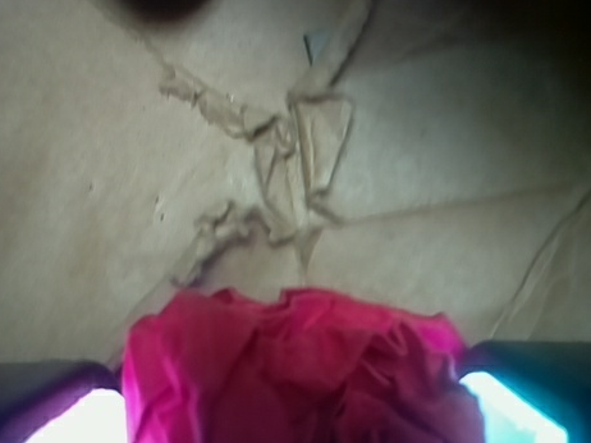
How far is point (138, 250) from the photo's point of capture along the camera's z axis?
9.7 centimetres

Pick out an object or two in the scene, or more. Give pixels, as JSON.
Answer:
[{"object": "red paper", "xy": [302, 425]}]

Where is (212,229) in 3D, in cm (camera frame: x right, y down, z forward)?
(-1.9, 0.2, 9.8)

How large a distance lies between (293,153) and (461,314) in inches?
2.07

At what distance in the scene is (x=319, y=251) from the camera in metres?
0.096

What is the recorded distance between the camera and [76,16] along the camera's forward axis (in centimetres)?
10.3

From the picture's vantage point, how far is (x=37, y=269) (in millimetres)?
94

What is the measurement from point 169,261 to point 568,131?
0.327 feet

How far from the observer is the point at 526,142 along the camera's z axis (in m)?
0.101

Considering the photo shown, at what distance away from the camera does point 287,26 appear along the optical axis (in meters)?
0.106

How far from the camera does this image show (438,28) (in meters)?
0.103

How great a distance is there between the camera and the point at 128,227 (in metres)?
0.097

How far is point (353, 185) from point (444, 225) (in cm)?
2.3

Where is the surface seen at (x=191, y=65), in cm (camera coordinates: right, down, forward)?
(-2.6, -3.9, 10.4)
